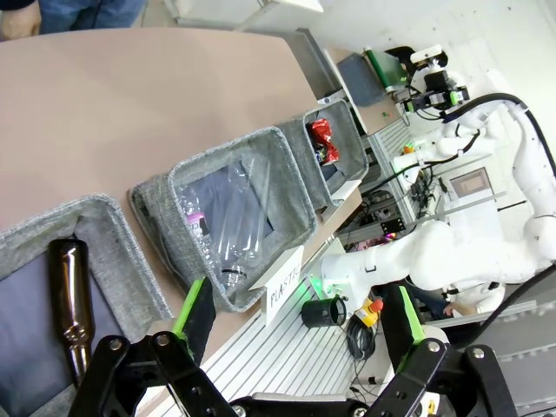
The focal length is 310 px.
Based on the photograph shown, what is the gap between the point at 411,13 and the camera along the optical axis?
1824mm

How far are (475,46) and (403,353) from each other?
2.49 metres

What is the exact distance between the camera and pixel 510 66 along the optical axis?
1623 mm

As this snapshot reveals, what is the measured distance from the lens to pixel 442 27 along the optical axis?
1.78 metres

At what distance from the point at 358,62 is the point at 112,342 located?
1418 millimetres

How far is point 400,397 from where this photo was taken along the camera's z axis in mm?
73

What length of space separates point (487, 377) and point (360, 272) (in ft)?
2.44

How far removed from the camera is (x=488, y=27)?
1.59 m

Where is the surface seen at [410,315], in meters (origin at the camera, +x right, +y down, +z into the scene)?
(0.048, 0.035, 0.110)

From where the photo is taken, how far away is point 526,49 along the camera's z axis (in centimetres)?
148.3

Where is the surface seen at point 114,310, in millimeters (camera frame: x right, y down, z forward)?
(-209, 105, 338)

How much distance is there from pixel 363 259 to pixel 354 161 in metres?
0.27

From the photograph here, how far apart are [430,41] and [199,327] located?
2514mm

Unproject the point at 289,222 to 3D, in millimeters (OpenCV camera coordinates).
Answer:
(11, -4, 637)

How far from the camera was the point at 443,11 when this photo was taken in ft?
5.61

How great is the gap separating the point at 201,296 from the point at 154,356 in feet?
0.12

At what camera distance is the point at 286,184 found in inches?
23.99

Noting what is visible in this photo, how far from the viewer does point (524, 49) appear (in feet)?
4.90

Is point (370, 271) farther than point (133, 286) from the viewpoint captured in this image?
Yes
